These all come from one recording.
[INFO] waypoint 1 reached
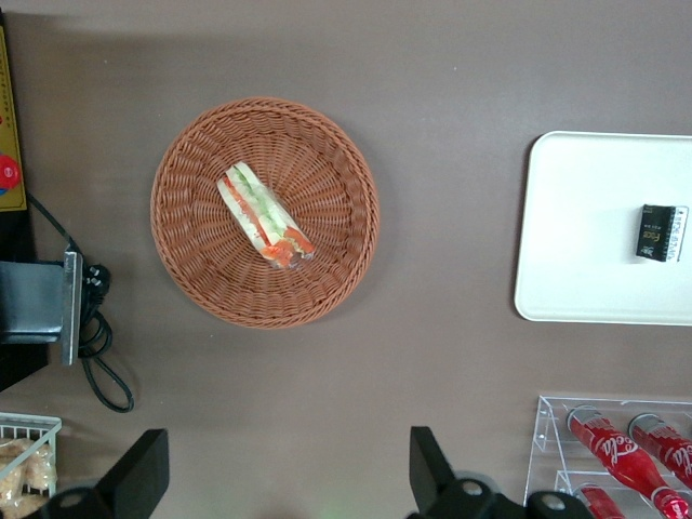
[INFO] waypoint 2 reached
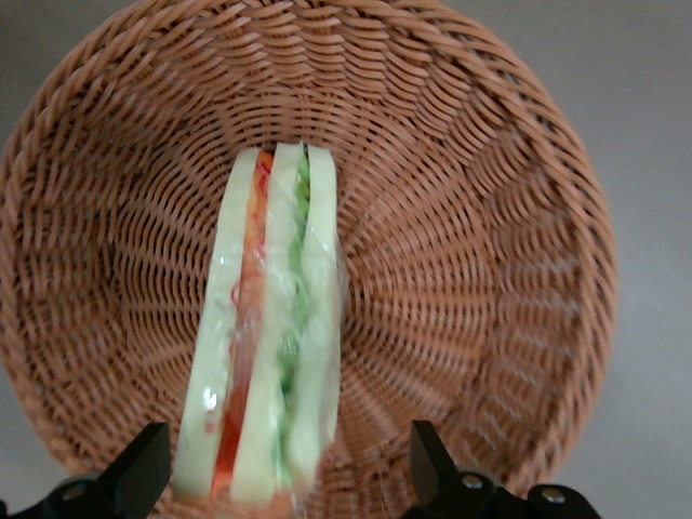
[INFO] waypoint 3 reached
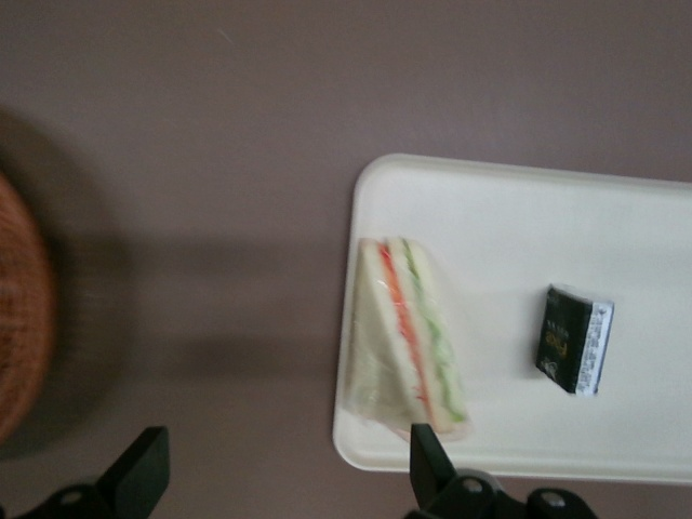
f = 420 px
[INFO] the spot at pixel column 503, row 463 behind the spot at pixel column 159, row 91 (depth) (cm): 6.4
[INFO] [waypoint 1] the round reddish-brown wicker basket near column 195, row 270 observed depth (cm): 57.1
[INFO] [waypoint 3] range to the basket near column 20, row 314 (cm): 29.6
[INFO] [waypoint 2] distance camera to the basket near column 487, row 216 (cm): 22.3
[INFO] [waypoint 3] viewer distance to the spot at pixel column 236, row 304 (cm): 34.3
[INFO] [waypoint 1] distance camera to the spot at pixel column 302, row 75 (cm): 55.7
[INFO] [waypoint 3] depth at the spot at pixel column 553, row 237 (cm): 34.8
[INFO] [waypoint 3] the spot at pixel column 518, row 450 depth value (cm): 37.7
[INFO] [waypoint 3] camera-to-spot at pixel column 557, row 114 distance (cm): 33.3
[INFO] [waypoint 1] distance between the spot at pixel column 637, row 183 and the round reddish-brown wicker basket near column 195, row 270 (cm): 62.3
